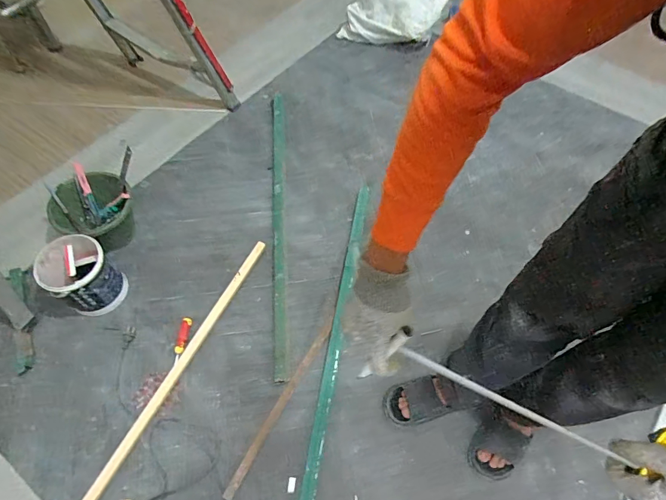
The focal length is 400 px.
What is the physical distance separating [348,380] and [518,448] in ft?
1.58

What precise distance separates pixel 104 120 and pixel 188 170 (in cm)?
48.6

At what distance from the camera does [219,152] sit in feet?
5.58

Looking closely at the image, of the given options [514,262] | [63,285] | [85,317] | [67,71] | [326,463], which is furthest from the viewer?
[67,71]

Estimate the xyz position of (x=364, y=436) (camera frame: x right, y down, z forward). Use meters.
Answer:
(0.089, 0.521, 1.077)

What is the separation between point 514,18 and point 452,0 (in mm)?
1894

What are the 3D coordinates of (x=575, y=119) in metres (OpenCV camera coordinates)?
(1.039, -0.552, 1.786)

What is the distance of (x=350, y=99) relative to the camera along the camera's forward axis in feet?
6.14

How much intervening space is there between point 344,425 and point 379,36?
5.767 ft

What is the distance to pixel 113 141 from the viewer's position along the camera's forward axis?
5.374 ft

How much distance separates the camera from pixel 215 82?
1716 millimetres

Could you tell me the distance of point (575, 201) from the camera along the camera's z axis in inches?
57.65

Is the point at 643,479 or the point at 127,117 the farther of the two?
the point at 127,117

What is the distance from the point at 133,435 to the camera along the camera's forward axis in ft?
3.46

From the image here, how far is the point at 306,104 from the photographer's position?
188.8cm

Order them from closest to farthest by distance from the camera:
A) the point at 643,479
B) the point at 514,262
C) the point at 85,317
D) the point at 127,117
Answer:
1. the point at 643,479
2. the point at 85,317
3. the point at 514,262
4. the point at 127,117

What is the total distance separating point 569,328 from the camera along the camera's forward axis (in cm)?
69.4

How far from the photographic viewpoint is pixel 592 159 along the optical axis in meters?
1.59

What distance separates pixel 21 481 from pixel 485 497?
1.24m

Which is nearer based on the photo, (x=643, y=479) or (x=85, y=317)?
(x=643, y=479)

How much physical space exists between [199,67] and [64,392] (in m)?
1.30

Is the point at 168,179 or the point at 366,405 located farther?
the point at 168,179

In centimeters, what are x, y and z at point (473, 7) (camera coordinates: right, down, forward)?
(12.5, -21.3, 37.7)
